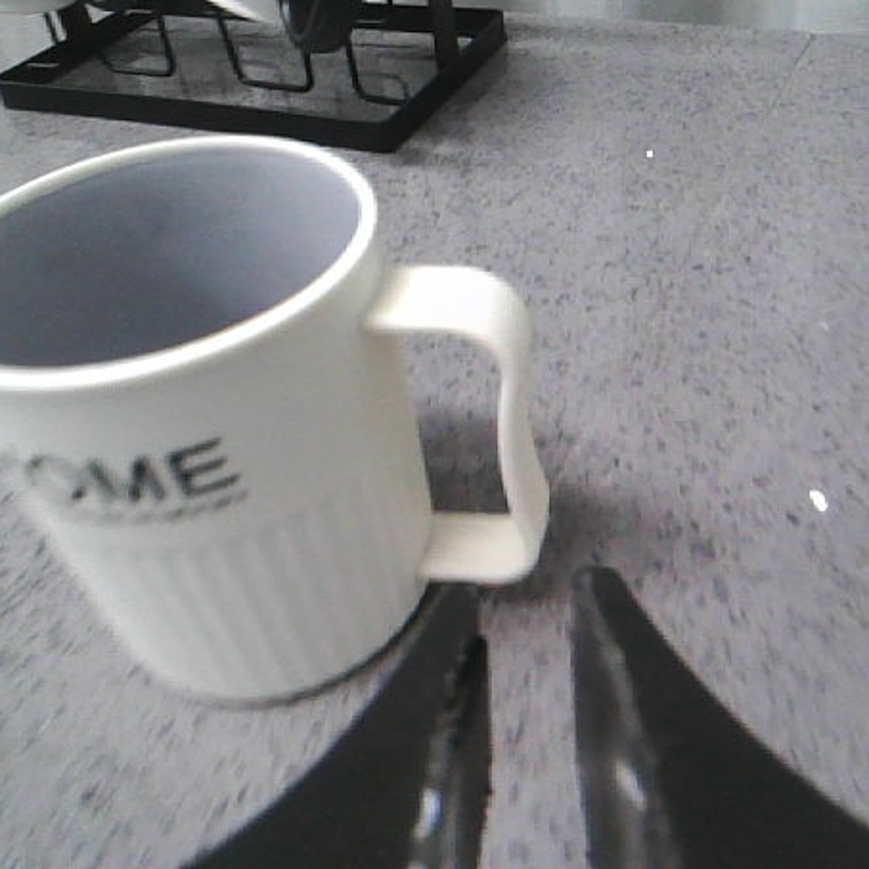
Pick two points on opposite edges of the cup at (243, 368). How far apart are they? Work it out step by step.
True size ≈ 11.1 cm
Opposite edges: (86, 161), (418, 599)
Size in pixels = √((418 − 86)² + (599 − 161)²) = 550 px
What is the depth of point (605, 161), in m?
0.370
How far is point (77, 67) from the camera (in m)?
0.494
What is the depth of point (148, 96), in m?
0.437
